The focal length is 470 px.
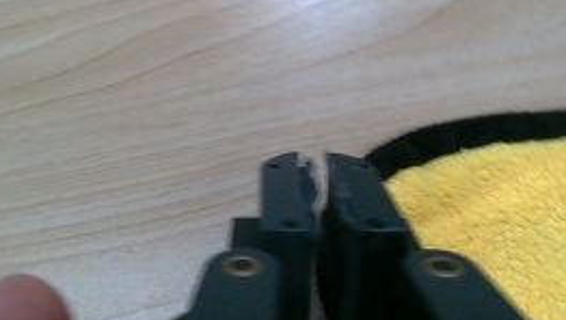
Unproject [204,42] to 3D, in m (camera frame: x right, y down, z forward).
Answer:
(-0.025, -0.036, 0.147)

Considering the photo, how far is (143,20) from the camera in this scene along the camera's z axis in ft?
0.496

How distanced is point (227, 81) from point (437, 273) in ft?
0.290

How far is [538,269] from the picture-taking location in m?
0.095

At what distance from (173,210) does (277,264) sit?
54mm

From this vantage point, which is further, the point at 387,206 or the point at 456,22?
the point at 456,22

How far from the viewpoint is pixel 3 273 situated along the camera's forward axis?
0.110m

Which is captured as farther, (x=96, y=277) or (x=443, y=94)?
(x=443, y=94)

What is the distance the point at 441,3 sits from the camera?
15.5 centimetres

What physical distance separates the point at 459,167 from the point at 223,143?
0.060 m

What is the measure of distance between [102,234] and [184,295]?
0.088ft

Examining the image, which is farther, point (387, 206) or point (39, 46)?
point (39, 46)

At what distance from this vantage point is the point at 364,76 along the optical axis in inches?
5.52

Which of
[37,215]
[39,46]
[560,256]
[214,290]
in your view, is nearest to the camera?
[214,290]

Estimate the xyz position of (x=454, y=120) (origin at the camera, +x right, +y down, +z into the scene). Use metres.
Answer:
(0.047, -0.011, 0.132)

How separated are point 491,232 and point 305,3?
9.4 centimetres

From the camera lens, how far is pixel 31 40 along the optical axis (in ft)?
0.482

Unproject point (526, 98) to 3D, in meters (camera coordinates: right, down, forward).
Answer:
(0.069, -0.017, 0.137)

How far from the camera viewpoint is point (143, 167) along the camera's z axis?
0.410 feet

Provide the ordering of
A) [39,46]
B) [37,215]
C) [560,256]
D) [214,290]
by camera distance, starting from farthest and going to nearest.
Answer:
[39,46], [37,215], [560,256], [214,290]

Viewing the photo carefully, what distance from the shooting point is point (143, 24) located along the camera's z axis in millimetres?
150

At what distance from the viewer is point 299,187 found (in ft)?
0.300

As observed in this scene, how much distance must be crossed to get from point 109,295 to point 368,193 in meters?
0.066
